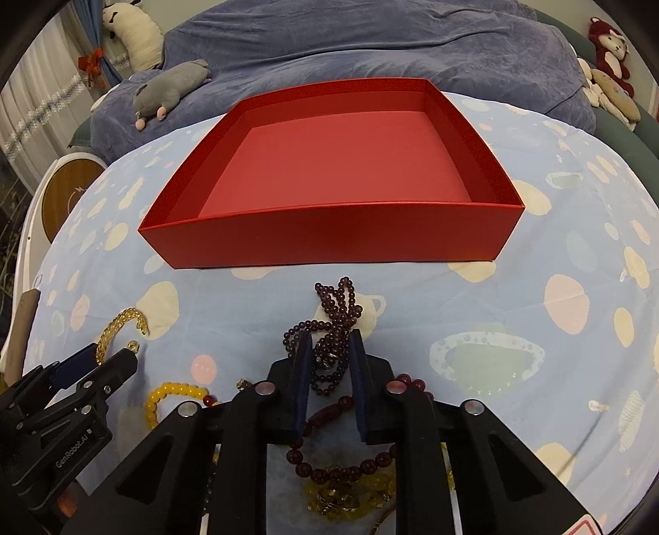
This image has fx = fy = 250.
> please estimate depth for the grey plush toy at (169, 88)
approximately 66.9 cm
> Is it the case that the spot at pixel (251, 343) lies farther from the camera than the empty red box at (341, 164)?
no
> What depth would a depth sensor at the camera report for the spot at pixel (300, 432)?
approximately 6.5 cm
